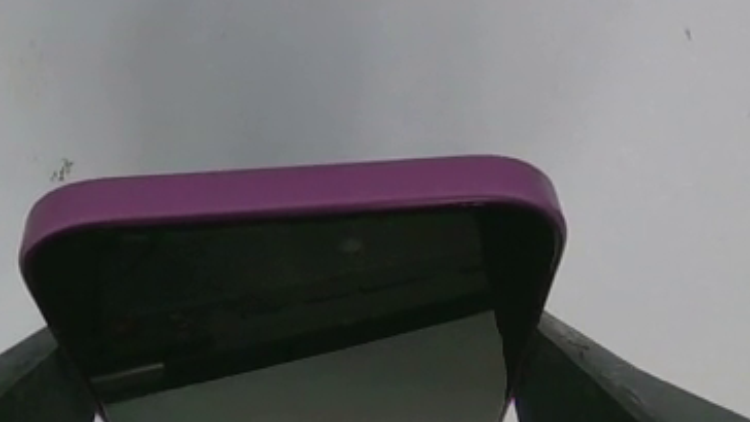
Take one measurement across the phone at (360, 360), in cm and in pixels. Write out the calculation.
Real size ~ 6.9 cm
Endpoints: (84, 378), (522, 350)
Size in the image = sqrt((522 - 84)**2 + (378 - 350)**2) = 439 px
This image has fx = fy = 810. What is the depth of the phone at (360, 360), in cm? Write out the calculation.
Depth = focal length * real size / size in the image = 810 * 6.9 / 439 = 12.7 cm
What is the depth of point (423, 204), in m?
0.098
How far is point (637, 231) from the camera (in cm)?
25.8
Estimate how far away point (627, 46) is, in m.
0.253
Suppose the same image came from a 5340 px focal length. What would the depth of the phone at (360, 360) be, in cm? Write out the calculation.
Depth = focal length * real size / size in the image = 5340 * 6.9 / 439 = 83.9 cm
